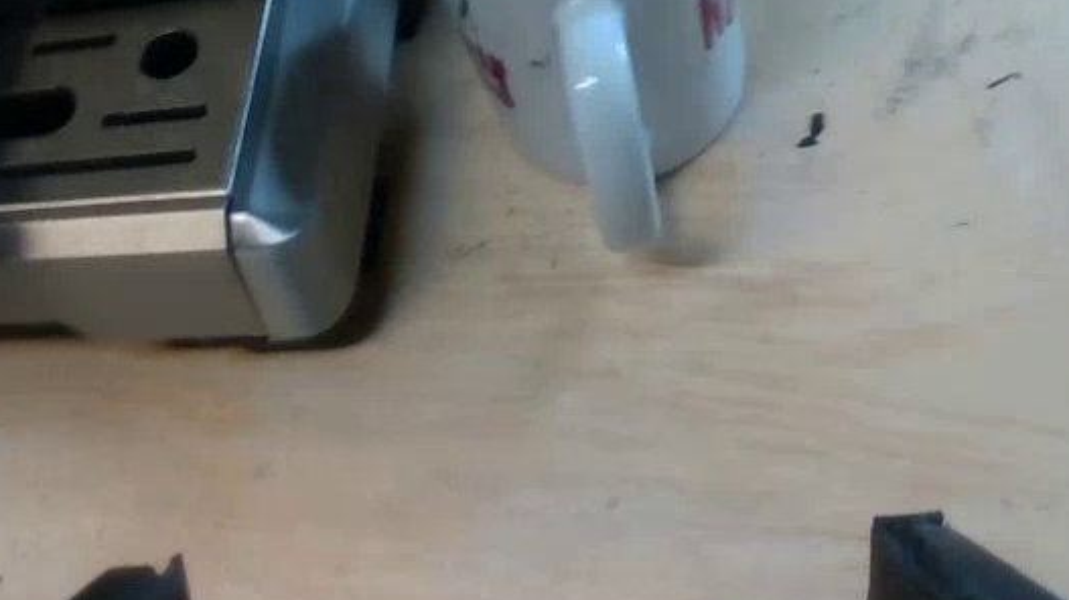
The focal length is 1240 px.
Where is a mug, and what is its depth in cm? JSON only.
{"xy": [593, 3], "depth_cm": 30.8}
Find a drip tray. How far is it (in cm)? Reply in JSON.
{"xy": [53, 151], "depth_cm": 36.9}
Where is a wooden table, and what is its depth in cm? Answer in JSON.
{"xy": [540, 436], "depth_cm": 34.9}
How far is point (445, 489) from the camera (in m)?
0.348
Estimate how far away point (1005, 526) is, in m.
0.307
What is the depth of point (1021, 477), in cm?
31.2
